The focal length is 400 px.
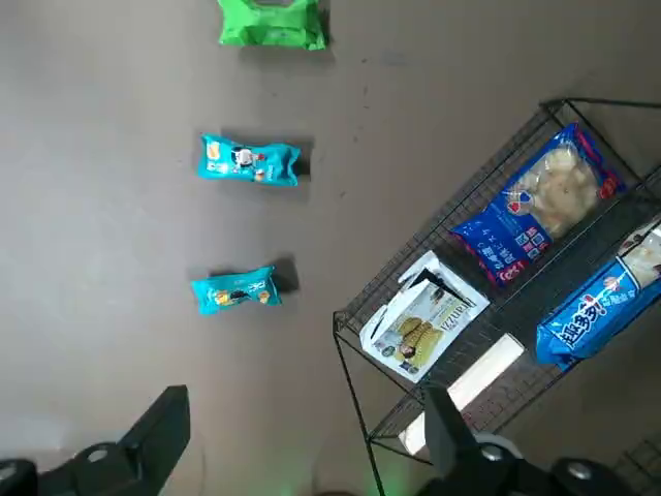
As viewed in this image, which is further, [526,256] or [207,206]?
[207,206]

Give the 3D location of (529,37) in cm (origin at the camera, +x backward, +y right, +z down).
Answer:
(-48.9, 24.3, -26.2)

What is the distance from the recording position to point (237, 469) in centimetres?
65.8

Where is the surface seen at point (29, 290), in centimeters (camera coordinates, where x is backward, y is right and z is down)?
(-58.9, -45.0, 6.1)

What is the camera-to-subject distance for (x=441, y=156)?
52.7 cm

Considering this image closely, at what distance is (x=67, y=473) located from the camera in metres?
0.092

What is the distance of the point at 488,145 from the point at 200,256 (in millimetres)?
421

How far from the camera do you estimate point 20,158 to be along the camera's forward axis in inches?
21.31

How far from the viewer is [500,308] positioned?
0.562 m

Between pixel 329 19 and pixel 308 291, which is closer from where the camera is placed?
pixel 329 19

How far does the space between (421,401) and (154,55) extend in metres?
0.609

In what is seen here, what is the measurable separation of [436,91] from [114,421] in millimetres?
695

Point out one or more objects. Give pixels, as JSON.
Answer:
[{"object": "black wire-mesh rack", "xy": [362, 419]}]

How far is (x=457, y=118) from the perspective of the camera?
0.514m

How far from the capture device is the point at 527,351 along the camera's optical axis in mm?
377

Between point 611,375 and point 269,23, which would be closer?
point 269,23

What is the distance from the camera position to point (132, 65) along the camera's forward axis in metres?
0.510

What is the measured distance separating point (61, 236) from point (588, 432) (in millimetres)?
850
